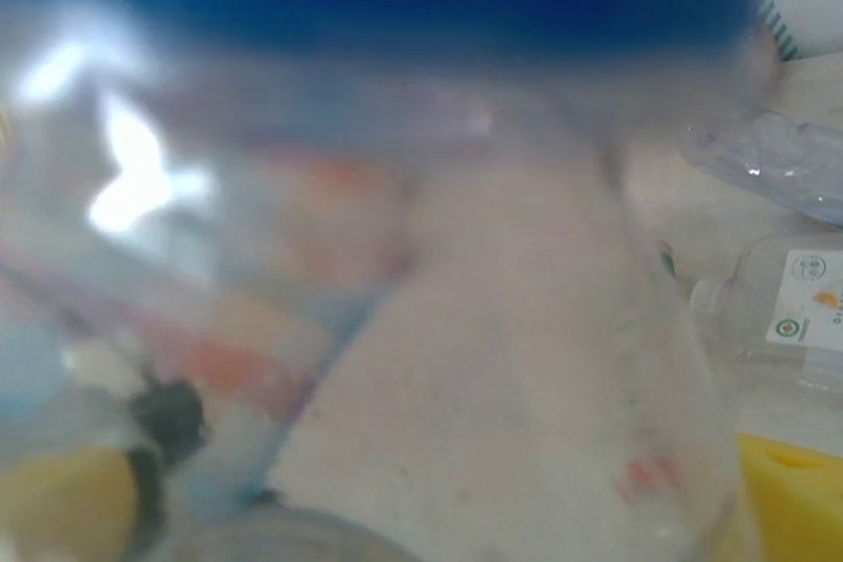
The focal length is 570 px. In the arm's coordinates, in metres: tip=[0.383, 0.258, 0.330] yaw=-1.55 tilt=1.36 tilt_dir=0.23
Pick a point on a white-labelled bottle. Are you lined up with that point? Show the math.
White-labelled bottle: pixel (812, 313)
Spot straight below the gripper: below the picture
Offset right in the picture ≈ 0.058 m
Offset up in the picture ≈ 0.157 m
Picture right, in the arm's axes = (cos(yaw), sin(yaw)) = (cos(-1.55), sin(-1.55)) = (0.021, -1.000)
Picture up, in the arm's axes = (-sin(yaw), cos(yaw)) = (1.000, 0.021)
Move = offset right × picture right + offset up × picture up = 0.058 × (0.021, -1.000) + 0.157 × (1.000, 0.021) = (0.158, -0.055) m
Target = tip + move = (0.383, 0.258) + (0.158, -0.055) = (0.541, 0.203) m
Distance to move = √(0.158² + (-0.055)²) = 0.167 m
Lined up (within 0.02 m)? 0.167 ≥ 0.02, so no
